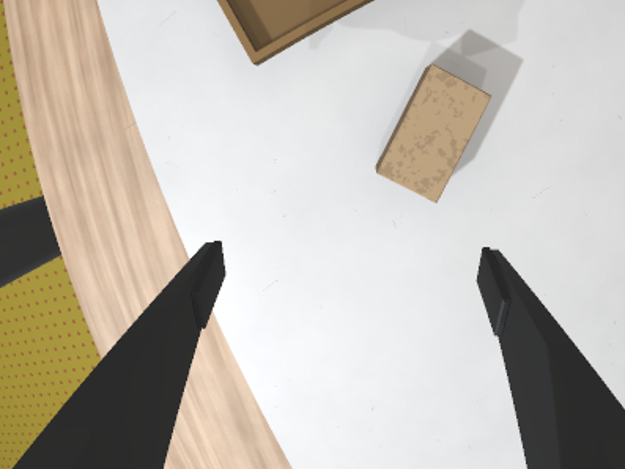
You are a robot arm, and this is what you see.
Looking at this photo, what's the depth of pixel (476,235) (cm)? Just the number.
27.3
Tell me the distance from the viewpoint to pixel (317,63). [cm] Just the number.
25.9
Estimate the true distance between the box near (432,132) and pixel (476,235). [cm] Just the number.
7.3
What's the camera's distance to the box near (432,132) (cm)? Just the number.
23.4
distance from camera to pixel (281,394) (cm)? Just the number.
31.1
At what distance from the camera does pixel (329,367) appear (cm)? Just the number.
30.2
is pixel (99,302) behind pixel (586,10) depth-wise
yes
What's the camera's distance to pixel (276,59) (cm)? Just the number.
26.0
